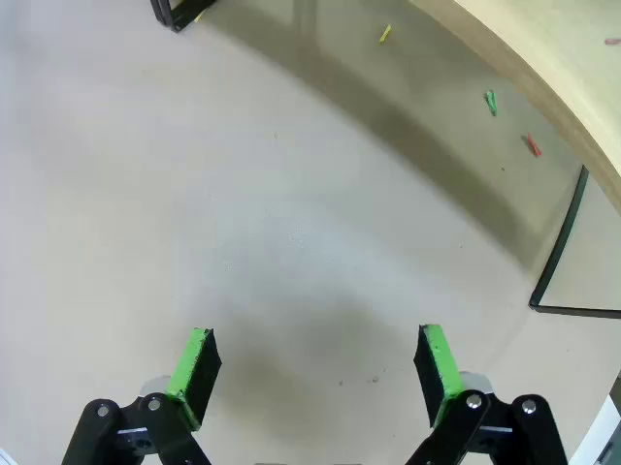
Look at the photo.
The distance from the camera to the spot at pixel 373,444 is 24 centimeters.
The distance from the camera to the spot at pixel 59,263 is 22 centimeters.
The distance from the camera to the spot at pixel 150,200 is 23 centimeters.
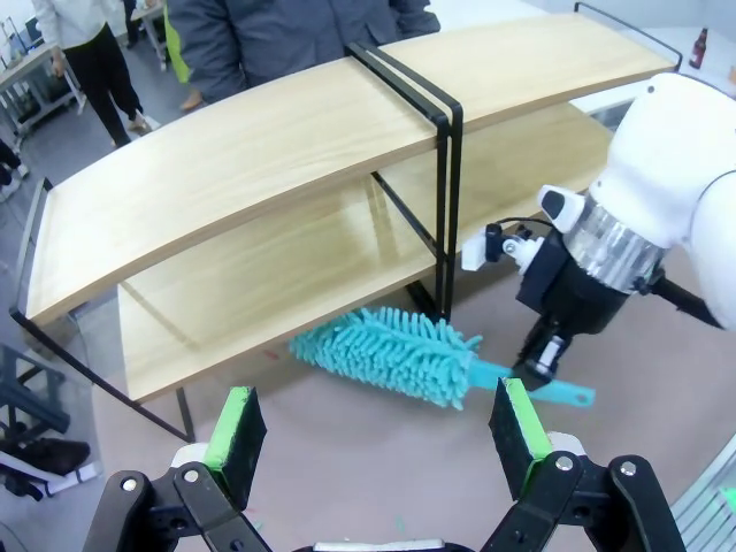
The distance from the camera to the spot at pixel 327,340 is 50 centimeters.
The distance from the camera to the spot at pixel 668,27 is 141 centimeters.
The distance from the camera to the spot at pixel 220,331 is 46 centimeters.
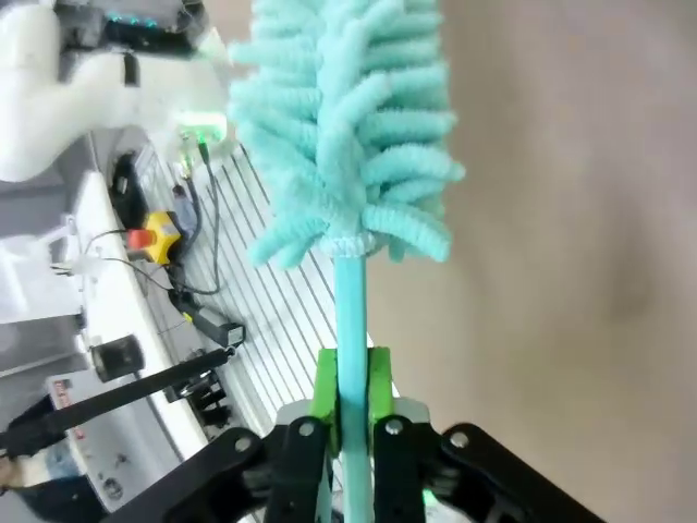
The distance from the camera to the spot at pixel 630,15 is 17 centimeters.
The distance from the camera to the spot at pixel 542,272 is 25 centimeters.
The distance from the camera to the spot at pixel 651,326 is 21 centimeters.
